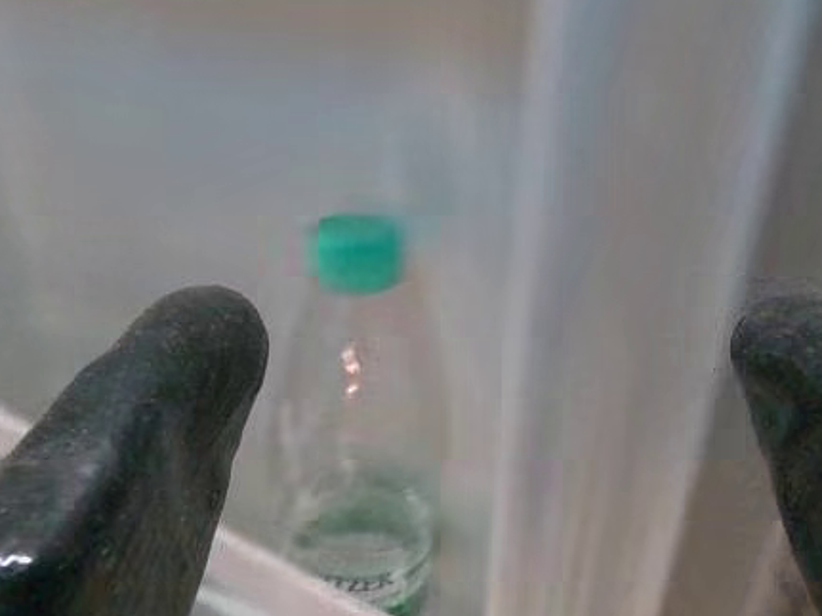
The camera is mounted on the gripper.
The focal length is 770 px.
Input: What width must the gripper clear to close on the green cap at (357,248)?
Output: about 2.7 cm
